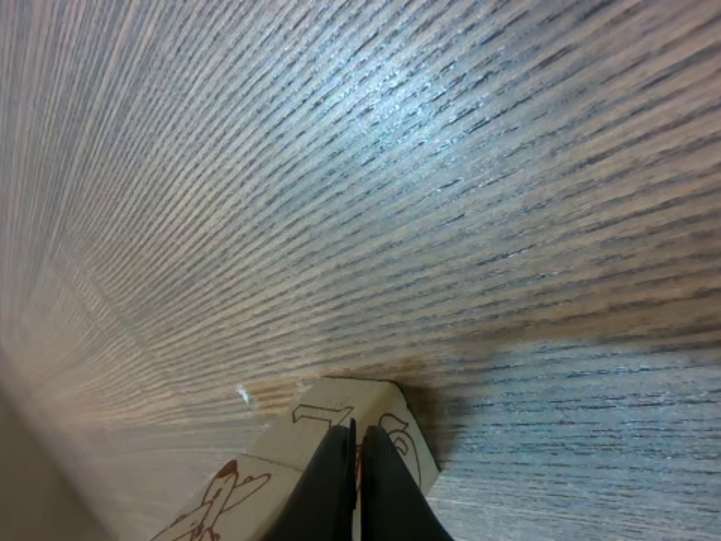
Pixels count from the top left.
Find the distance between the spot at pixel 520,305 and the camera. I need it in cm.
around 8.6cm
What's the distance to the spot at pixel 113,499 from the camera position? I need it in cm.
around 48.8cm
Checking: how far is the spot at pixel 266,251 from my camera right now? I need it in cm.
around 12.5cm
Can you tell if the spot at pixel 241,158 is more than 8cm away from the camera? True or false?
true
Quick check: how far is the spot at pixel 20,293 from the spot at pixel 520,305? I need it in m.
around 0.341m
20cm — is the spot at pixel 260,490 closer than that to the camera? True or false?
true
